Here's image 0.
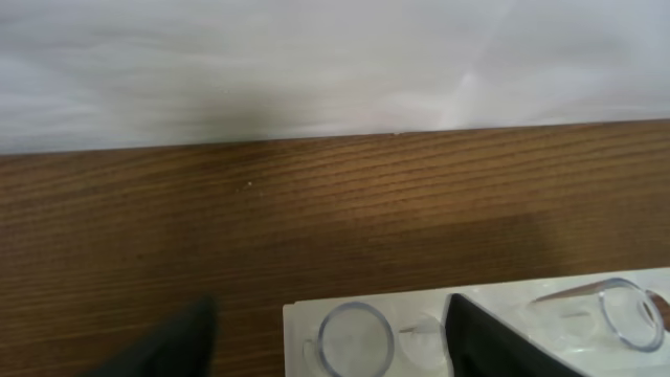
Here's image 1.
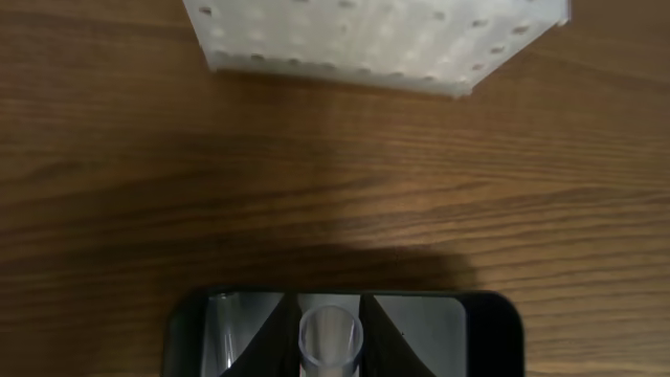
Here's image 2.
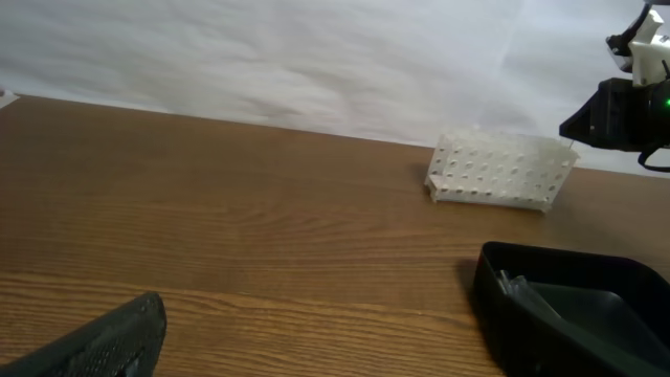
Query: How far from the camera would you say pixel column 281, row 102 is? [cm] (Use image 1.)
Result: 23.1 centimetres.
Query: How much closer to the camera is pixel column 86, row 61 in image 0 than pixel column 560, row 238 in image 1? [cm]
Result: 5.7 centimetres.
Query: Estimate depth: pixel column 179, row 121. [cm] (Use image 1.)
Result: 21.9 centimetres.
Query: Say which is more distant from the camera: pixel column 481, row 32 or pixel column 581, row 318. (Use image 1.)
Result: Pixel column 581, row 318.
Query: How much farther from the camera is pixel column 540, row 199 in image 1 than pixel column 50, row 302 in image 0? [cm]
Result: 5.5 centimetres.
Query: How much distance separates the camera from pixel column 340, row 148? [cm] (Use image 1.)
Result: 23.2 centimetres.
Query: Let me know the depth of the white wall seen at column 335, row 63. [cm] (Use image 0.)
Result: 20.9 centimetres.
